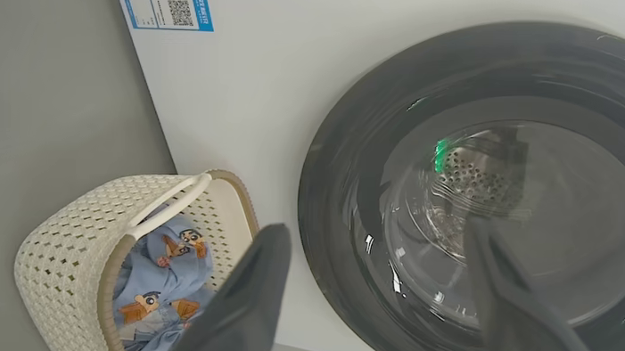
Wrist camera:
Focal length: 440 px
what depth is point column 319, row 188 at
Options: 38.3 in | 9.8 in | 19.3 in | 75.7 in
19.3 in
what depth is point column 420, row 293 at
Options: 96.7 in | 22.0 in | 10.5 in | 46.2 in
22.0 in
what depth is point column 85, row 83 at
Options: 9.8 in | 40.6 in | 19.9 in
19.9 in
